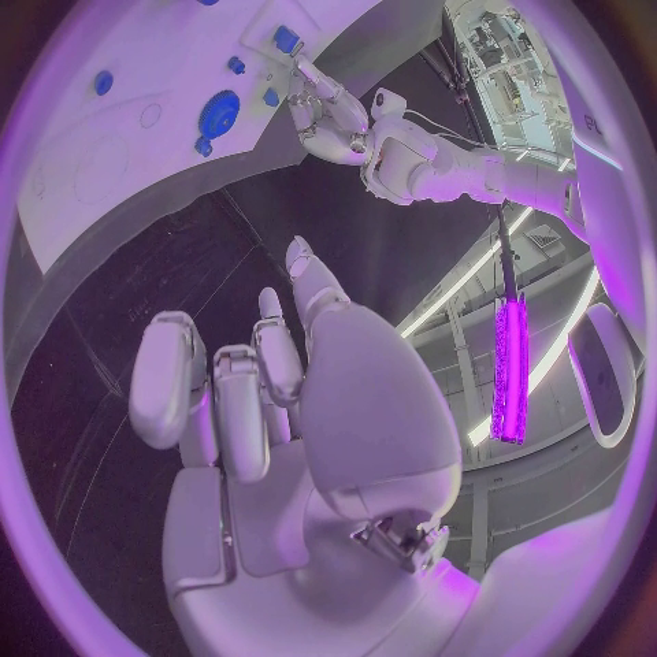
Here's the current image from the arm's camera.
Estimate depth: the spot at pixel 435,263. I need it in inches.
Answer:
45.4 in from the camera.
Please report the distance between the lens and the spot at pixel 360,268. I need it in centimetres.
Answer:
Around 113.2 cm.
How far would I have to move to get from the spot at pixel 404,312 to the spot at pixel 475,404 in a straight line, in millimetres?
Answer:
Roughly 1539 mm.
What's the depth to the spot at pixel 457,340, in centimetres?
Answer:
Maybe 228.0 cm.
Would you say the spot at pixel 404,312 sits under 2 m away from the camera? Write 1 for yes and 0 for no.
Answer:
1
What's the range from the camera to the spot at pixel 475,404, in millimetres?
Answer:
Maybe 1713 mm.
